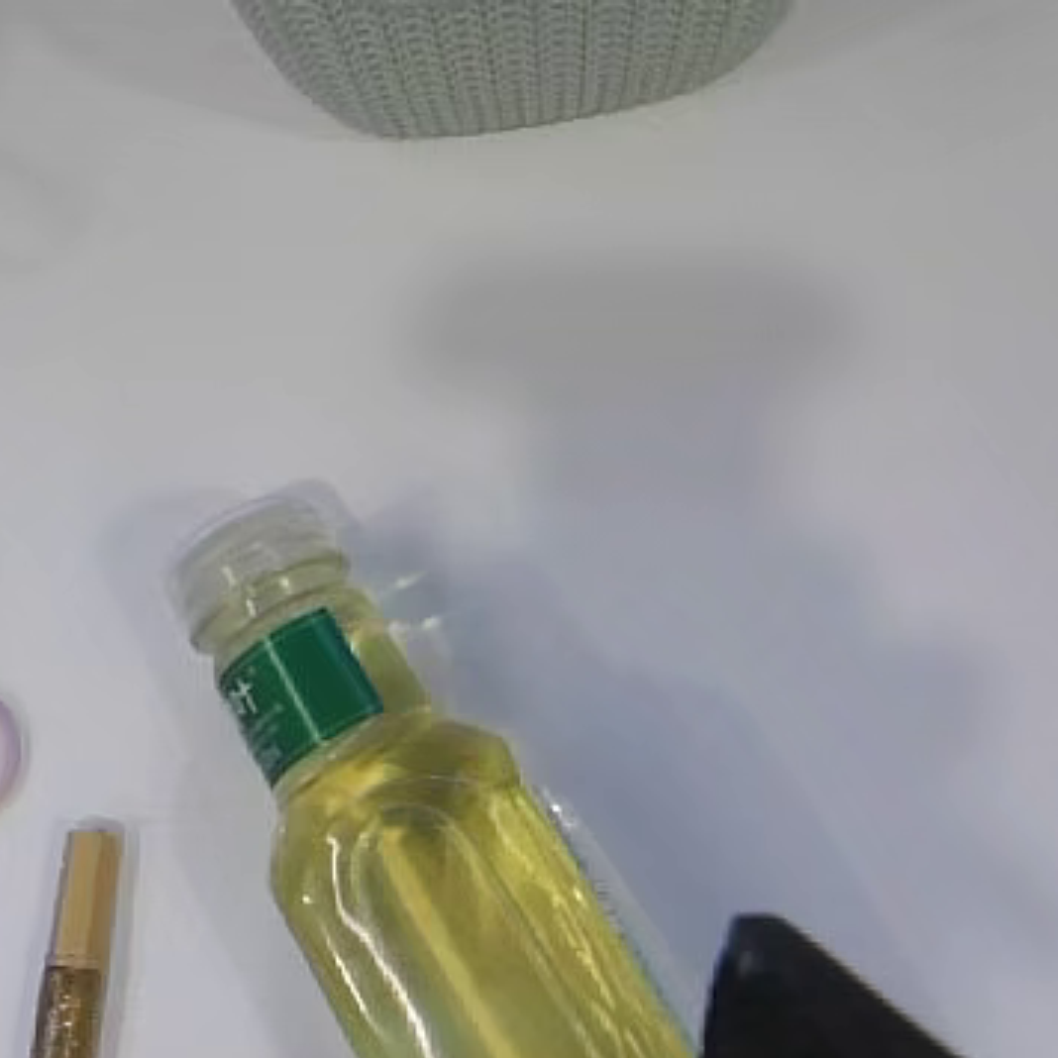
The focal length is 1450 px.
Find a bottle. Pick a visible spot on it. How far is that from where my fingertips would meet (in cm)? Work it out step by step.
Where the fingertips would meet: at (328, 962), depth ≈ 12.1 cm
Bottle: at (518, 1041), depth ≈ 28.3 cm
Ahead = object depth − fingertip depth = 28.3 − 12.1 = 16.2 cm
Right of the fingertips ≈ 3.5 cm
Down from the fingertips ≈ 4.9 cm
Straight-line distance = √(ahead² + right² + down²) = √(16.2² + 3.5² + 4.9²) = 17.3 cm
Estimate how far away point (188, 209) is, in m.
0.394
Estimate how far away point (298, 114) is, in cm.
39.4
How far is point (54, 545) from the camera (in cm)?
37.9
